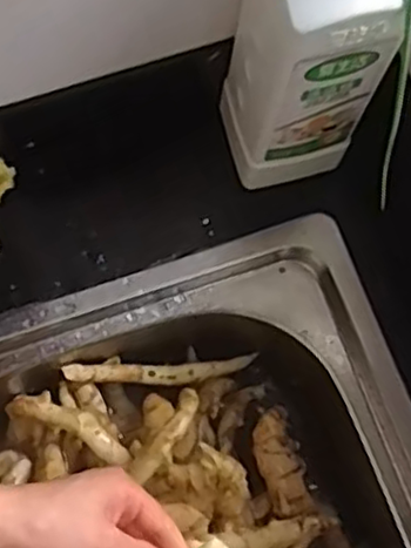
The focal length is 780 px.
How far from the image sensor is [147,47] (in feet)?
1.71

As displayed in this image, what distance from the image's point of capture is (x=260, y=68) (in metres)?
0.49

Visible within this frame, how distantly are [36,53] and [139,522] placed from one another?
28.9 cm

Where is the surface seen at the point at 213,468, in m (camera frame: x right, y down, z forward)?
(0.005, 0.138, 0.546)

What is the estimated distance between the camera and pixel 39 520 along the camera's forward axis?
0.41 metres

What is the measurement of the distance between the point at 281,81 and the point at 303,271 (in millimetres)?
180

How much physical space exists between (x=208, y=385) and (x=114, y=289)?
128mm

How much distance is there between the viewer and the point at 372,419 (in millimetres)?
576

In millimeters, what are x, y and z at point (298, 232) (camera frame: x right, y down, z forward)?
(69, -30, 603)

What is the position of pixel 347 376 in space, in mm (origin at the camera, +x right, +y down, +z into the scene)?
(105, 77, 588)

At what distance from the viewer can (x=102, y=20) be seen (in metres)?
0.48

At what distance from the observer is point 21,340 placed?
0.56 meters

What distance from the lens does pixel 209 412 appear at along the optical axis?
63.8 centimetres

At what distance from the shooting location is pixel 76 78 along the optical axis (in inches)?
20.41

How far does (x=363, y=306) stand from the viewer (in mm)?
609
